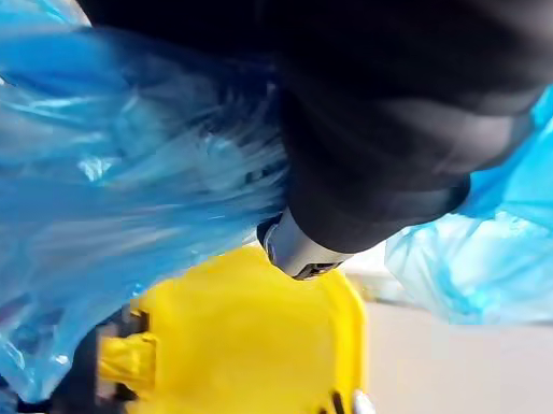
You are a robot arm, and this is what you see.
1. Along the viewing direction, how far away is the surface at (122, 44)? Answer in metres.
Looks like 0.095 metres.
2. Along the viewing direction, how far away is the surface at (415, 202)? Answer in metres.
Looks like 0.085 metres.
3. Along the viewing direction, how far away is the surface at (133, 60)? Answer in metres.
Looks like 0.096 metres.
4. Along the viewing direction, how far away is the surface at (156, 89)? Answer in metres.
Looks like 0.100 metres.
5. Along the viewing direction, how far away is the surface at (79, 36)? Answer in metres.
Looks like 0.093 metres.
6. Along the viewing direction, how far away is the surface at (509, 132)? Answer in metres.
Looks like 0.064 metres.
